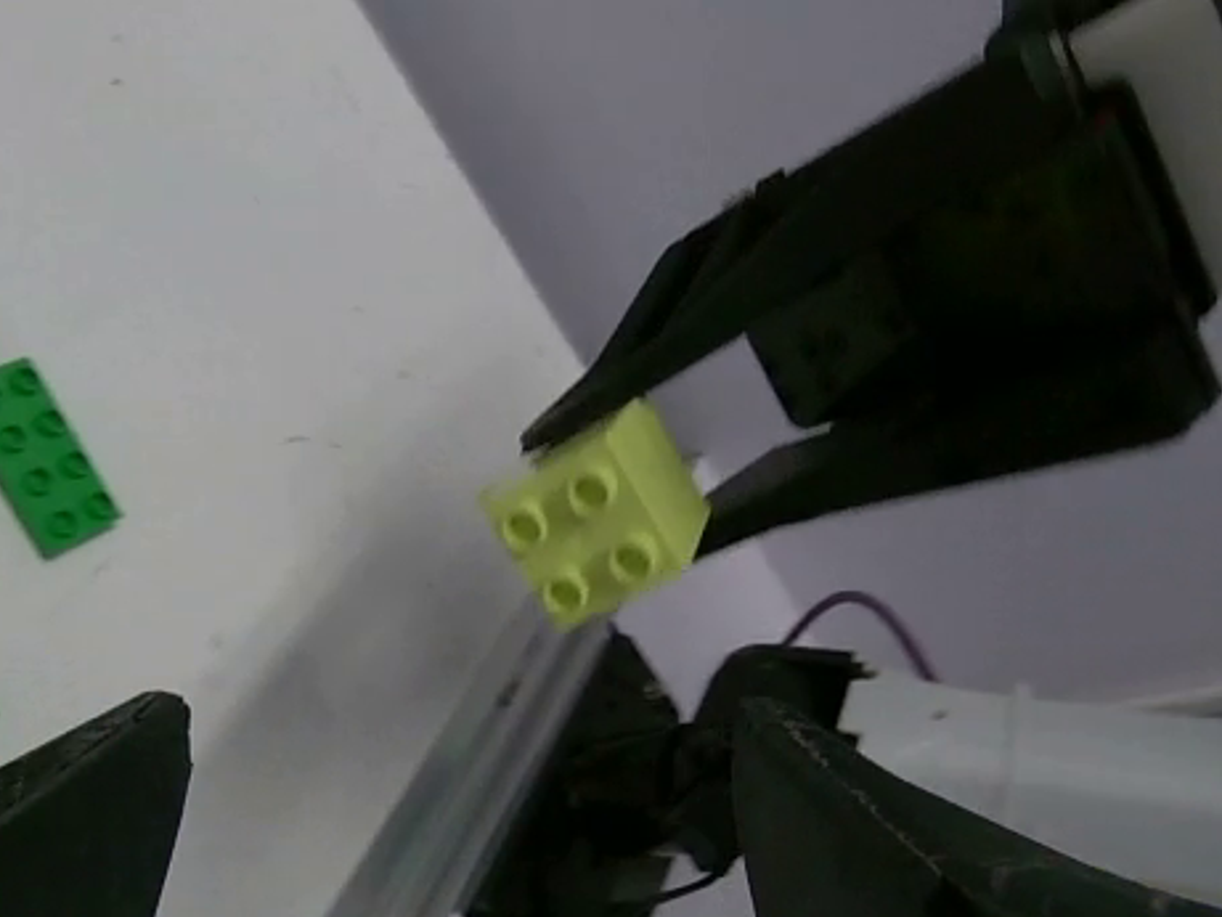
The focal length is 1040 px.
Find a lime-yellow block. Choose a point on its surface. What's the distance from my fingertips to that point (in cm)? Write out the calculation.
Where the fingertips would meet: at (454, 718), depth: about 14.9 cm
Lime-yellow block: at (603, 523), depth: about 20.7 cm
Forward = object depth - fingertip depth = 20.7 - 14.9 = 5.8 cm
Right of the fingertips: about 2.7 cm
Down from the fingertips: about -3.2 cm
Straight-line distance = sqrt(forward^2 + right^2 + down^2) = sqrt(5.8^2 + 2.7^2 + (-3.2)^2) = 7.2 cm
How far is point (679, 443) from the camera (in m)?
0.722
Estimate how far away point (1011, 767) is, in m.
0.388
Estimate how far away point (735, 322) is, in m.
0.220
